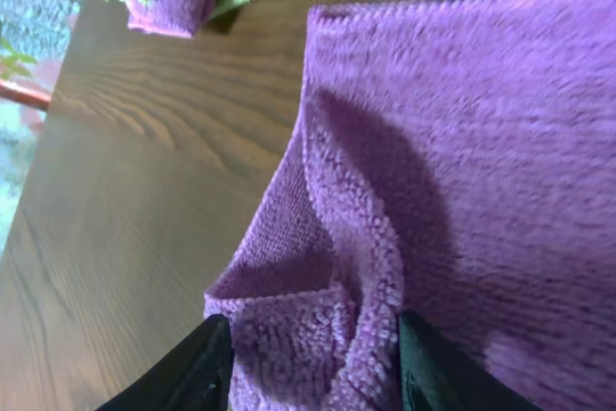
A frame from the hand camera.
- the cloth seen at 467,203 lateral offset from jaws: 4 centimeters to the right
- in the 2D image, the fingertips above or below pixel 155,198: below
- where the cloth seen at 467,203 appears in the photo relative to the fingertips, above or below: above
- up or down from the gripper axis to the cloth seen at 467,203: up
